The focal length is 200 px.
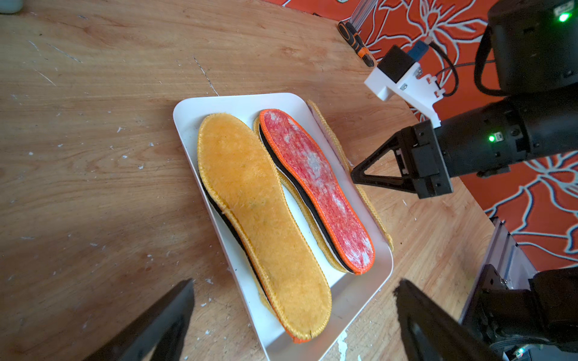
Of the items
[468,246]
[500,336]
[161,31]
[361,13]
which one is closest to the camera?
[161,31]

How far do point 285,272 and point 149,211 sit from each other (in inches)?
5.57

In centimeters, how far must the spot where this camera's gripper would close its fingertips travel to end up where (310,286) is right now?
11.6

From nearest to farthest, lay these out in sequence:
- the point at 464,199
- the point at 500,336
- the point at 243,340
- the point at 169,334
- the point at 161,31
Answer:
the point at 169,334, the point at 243,340, the point at 161,31, the point at 500,336, the point at 464,199

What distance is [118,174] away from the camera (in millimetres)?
195

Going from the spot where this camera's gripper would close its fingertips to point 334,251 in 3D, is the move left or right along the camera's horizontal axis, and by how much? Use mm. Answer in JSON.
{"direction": "right", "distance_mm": 51}

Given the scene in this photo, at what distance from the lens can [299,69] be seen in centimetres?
41.9

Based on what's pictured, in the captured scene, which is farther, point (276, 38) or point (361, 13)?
point (361, 13)

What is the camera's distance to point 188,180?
0.224 meters

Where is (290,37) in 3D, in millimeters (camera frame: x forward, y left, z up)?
(459, 4, 292)

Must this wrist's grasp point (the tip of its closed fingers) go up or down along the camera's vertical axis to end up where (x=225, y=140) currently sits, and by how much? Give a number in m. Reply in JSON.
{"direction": "up", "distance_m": 0.087}

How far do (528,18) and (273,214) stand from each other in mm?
244

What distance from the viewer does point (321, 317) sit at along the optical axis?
19.1 cm

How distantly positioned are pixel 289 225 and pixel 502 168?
0.671 ft

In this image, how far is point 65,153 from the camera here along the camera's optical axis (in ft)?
0.602

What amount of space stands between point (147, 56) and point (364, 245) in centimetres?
36.6

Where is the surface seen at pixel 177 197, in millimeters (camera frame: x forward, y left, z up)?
(210, 119, -23)

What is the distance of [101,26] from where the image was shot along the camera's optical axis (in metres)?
0.254

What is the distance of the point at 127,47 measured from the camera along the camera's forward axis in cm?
25.7

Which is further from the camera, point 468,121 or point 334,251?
point 334,251

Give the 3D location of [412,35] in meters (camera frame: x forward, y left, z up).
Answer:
(0.608, -0.363, 0.394)

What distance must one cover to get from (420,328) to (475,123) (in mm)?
185

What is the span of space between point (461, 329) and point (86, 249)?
9.54 inches

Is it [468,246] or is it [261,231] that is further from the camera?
[468,246]

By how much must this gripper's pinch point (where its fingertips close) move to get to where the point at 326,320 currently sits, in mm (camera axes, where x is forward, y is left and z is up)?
(98, -32, -80)

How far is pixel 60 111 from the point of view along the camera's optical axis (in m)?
0.195

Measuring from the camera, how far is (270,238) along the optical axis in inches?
7.76
